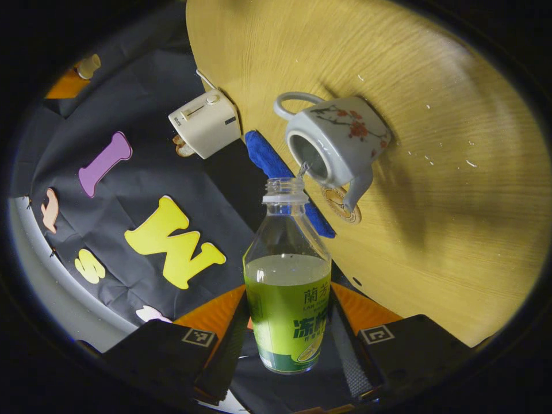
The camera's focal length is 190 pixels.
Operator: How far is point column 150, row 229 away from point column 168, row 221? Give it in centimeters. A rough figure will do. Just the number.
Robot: 9
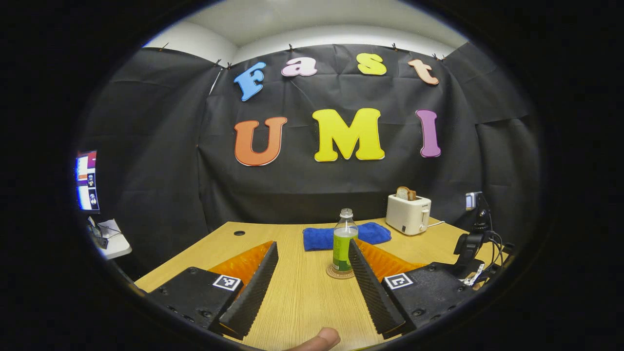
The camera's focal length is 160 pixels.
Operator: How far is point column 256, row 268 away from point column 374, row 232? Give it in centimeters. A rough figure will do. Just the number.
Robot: 53
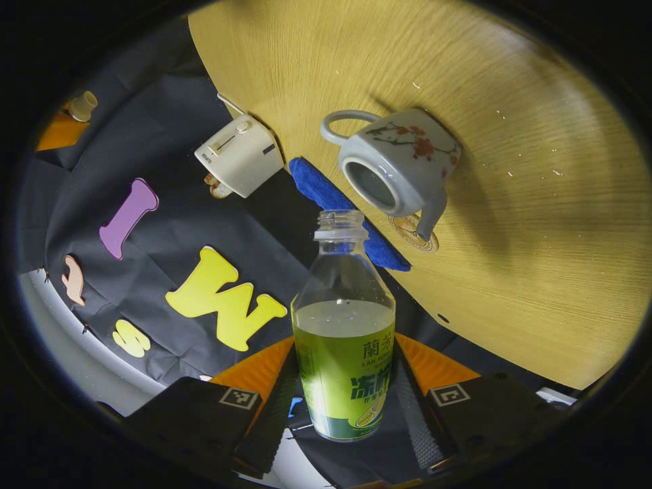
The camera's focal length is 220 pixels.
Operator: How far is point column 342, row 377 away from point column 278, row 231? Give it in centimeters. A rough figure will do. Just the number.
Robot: 53
